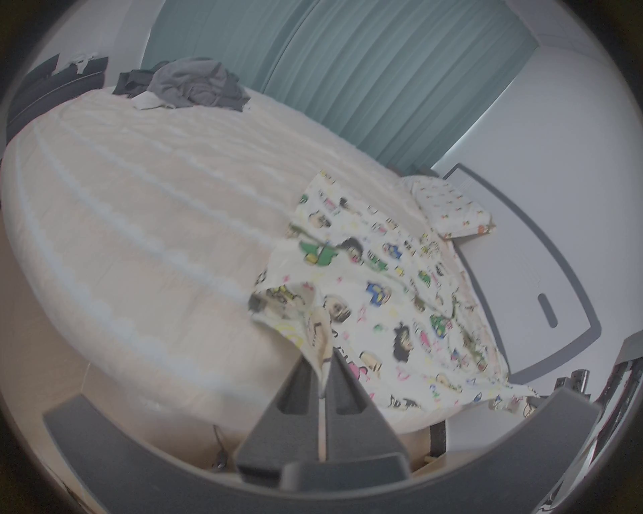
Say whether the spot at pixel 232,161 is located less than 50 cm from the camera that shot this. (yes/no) Yes.
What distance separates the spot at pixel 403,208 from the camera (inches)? 26.7 in.
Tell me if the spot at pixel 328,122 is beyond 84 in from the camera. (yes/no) No.
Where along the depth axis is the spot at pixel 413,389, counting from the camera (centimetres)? 16.3 cm.
